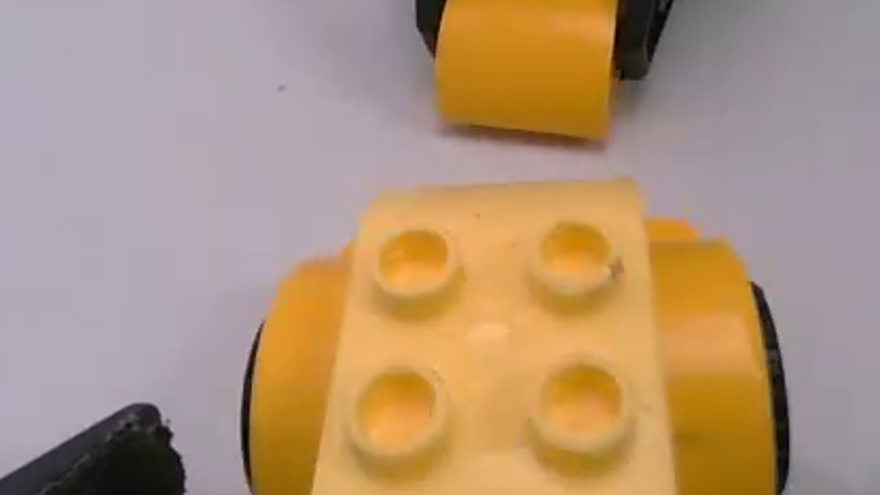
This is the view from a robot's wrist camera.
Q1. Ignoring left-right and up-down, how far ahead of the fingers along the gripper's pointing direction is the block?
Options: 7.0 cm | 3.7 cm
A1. 7.0 cm

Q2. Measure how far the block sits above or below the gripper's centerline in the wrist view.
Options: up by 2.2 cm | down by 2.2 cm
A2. up by 2.2 cm

